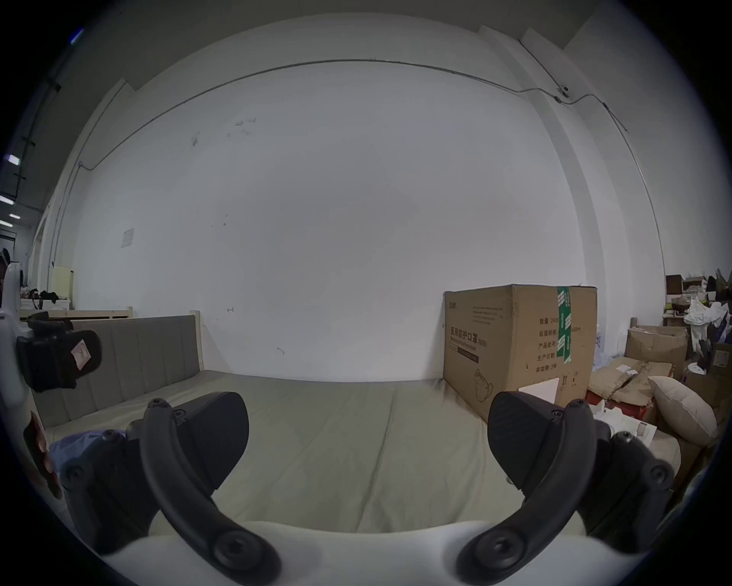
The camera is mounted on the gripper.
1. how far away is the surface at column 352, row 161 from the camera in this shot
[a] 211.0 cm
[b] 67.9 cm
[c] 119.7 cm
[c]
2. the camera and the surface at column 432, row 373 less than 56 cm apart?
[a] No
[b] Yes
[a]
3. Guess how far the surface at column 286, row 182 is from the lens.
[a] 68.2 cm
[b] 118.0 cm
[c] 39.4 cm
[d] 204.2 cm
[b]
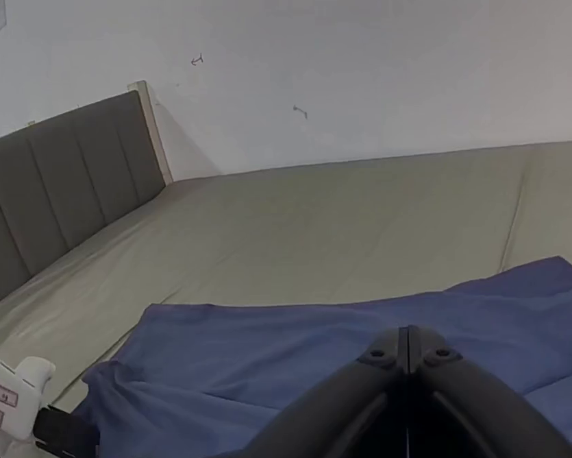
4. how far away is the surface at column 361, row 97 from the camera in this shot
[a] 102.4 cm
[b] 30.7 cm
[c] 187.2 cm
[d] 56.0 cm
[a]
5. the camera and the surface at column 538, row 339 less than 59 cm apart?
[a] Yes
[b] No
[a]
6. Guess how far the surface at column 514, row 347 is from the lens.
[a] 67.6 cm
[b] 34.9 cm
[c] 131.0 cm
[d] 18.0 cm
[b]
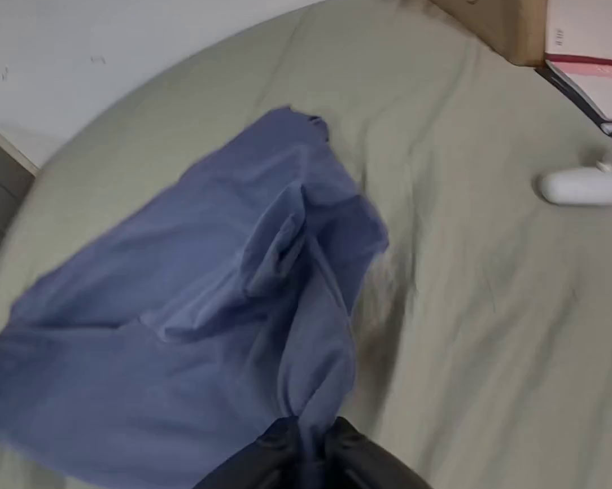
7. how far away is the surface at column 396, row 417 from the camera in this shot
[a] 37.4 cm
[b] 18.1 cm
[b]
8. the camera and the surface at column 372, row 90 less than 50 cm apart?
[a] No
[b] Yes
[b]
9. Guess how far the surface at column 403, row 409 is from the lens.
[a] 9.8 cm
[b] 33.8 cm
[c] 18.2 cm
[d] 62.6 cm
[c]
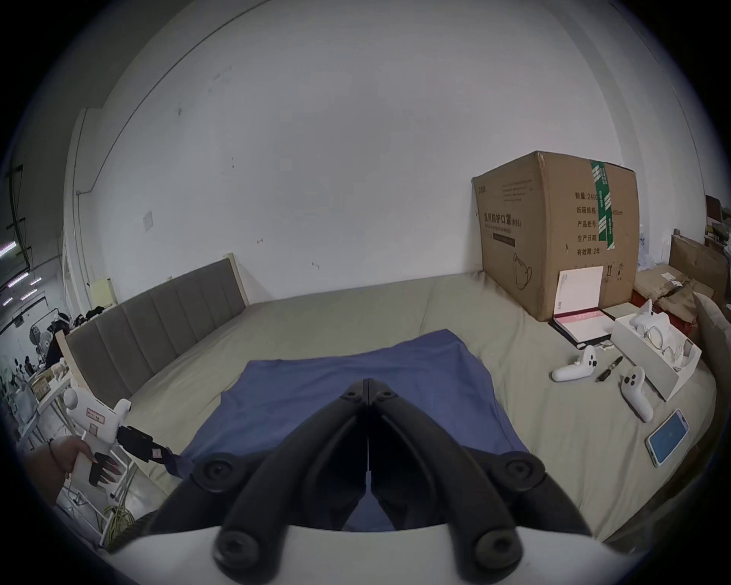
10. how far away is the surface at column 259, row 178 from the camera in this shot
[a] 187.8 cm
[b] 107.7 cm
[b]
11. the camera and the surface at column 467, row 212 less than 160 cm apart?
[a] No
[b] Yes
[b]
12. Guess how far the surface at column 526, row 371 is from the lens.
[a] 61.8 cm
[b] 36.7 cm
[b]
